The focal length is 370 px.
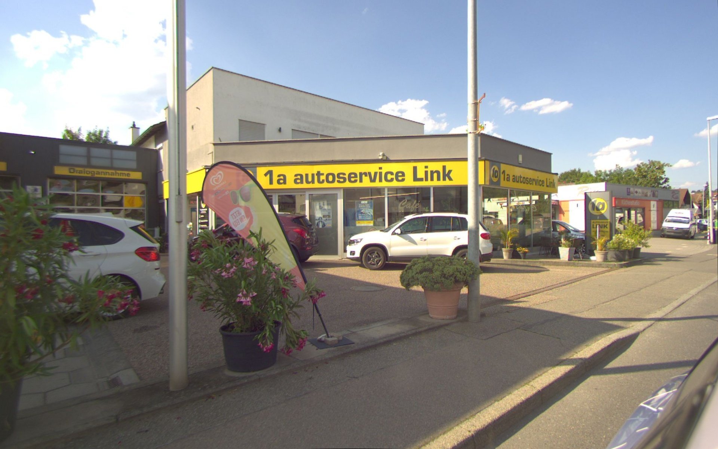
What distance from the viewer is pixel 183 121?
2.91 metres

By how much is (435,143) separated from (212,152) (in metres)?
8.05

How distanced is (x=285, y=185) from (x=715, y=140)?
28.7m

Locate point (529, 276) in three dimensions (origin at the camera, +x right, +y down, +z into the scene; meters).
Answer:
(4.52, 1.40, 9.57)

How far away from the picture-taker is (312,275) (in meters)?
9.68

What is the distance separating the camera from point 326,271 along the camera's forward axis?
10264mm

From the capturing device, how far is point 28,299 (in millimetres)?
4921

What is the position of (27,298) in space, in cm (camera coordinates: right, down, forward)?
(-432, 99, 492)

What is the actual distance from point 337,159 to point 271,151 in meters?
2.45

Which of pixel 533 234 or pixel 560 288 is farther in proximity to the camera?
pixel 533 234

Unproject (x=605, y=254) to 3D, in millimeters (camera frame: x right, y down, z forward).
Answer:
(9670, 1287, 14289)

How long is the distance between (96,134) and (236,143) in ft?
123

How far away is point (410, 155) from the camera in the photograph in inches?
506

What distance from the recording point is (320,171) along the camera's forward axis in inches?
512

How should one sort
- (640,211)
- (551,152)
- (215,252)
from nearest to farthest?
(215,252) → (551,152) → (640,211)

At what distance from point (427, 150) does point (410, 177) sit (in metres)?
1.09

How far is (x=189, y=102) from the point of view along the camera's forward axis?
294cm

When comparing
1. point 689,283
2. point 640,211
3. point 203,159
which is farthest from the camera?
point 640,211

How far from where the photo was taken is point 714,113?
24.3 m

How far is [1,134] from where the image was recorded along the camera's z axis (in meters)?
15.9

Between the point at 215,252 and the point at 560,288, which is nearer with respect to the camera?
the point at 215,252

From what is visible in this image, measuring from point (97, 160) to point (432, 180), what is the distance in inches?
637

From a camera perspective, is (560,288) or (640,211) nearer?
(560,288)
